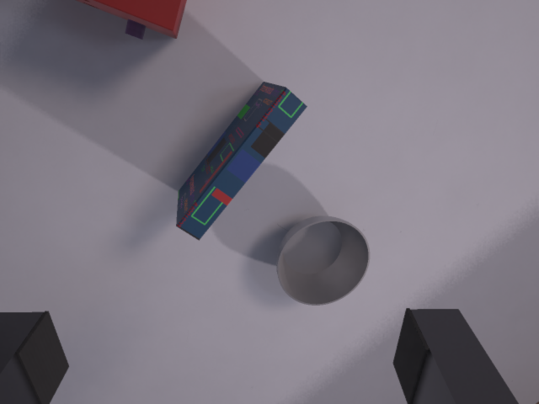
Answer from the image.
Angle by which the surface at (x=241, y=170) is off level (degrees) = 0
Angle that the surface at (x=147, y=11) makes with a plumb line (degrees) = 90
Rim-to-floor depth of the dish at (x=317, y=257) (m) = 0.027
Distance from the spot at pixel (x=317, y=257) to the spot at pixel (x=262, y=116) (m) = 0.142
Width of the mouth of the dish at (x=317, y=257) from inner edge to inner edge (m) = 0.067
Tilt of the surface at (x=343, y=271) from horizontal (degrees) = 66
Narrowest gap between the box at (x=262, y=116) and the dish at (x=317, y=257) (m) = 0.059
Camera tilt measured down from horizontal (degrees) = 66
